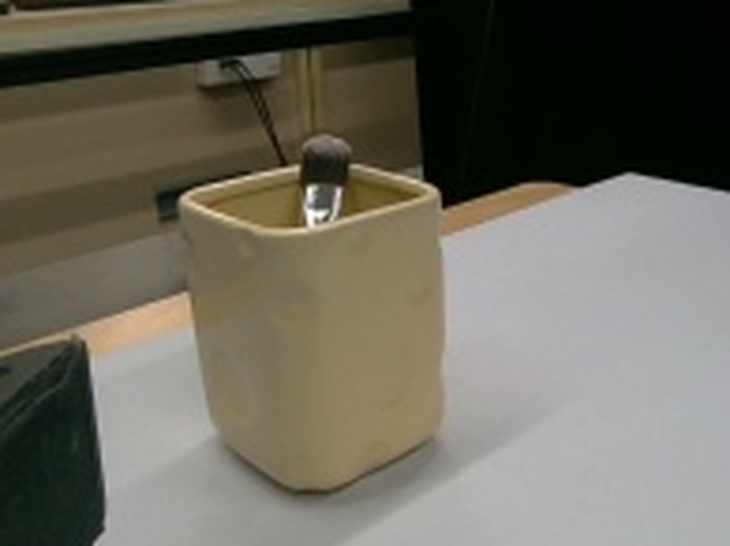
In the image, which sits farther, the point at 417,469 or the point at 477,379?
the point at 477,379

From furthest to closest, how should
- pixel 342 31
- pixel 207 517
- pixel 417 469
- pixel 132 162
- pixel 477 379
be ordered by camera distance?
pixel 132 162
pixel 342 31
pixel 477 379
pixel 417 469
pixel 207 517

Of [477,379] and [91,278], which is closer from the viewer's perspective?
[477,379]

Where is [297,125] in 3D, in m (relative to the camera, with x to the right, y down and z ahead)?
(-0.142, -0.315, 1.771)

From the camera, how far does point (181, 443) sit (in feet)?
1.167

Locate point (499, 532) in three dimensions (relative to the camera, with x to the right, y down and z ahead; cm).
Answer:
(4.9, 9.4, 28.6)

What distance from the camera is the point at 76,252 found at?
5.108 ft

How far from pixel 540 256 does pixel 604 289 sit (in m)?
0.070

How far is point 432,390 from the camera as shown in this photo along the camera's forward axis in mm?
328

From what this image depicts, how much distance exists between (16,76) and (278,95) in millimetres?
703

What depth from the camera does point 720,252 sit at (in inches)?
21.15

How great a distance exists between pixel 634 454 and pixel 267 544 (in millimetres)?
153

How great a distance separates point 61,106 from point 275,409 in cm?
130.9

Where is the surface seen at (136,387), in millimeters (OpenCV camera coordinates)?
(-114, 58, 408)

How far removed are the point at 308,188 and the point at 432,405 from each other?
0.341 ft

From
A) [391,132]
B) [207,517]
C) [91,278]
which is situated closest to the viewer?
[207,517]

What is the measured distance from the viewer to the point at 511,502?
30.2 centimetres

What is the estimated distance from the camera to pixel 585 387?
1.252ft

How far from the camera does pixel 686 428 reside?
0.342 m

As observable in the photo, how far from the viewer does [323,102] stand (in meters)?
1.799

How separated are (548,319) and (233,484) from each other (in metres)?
0.211

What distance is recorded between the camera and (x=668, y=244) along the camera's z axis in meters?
0.558

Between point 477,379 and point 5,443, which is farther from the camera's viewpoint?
point 477,379
